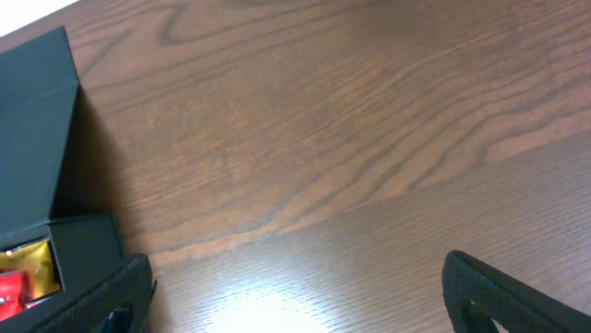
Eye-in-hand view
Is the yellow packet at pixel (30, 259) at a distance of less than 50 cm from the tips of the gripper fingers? yes
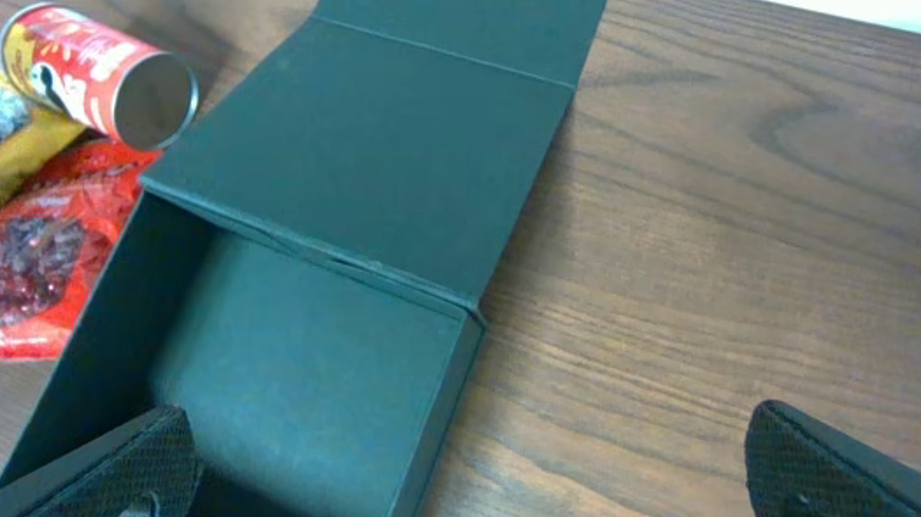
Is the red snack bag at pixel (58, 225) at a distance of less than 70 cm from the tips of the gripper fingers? yes
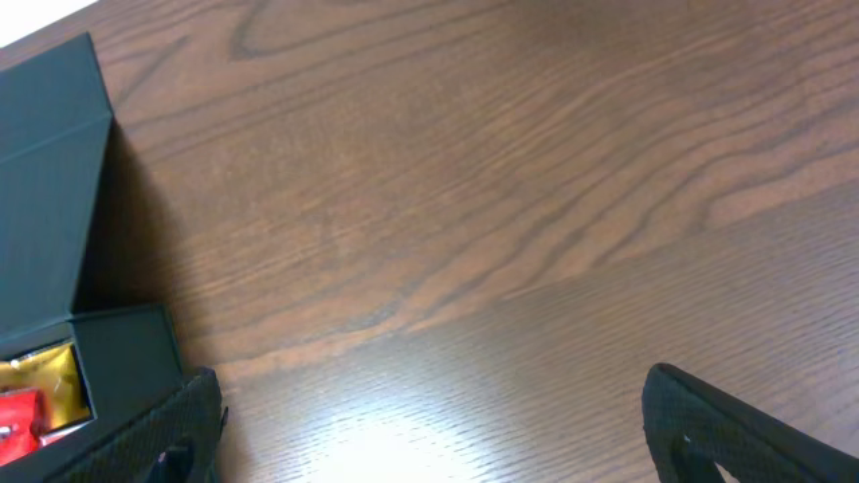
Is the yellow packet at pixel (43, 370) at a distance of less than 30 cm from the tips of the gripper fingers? no
